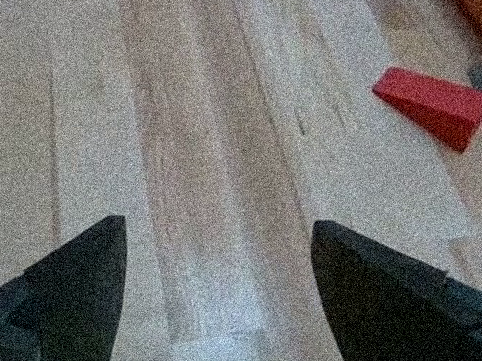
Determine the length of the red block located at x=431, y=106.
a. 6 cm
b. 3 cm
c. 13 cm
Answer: a. 6 cm
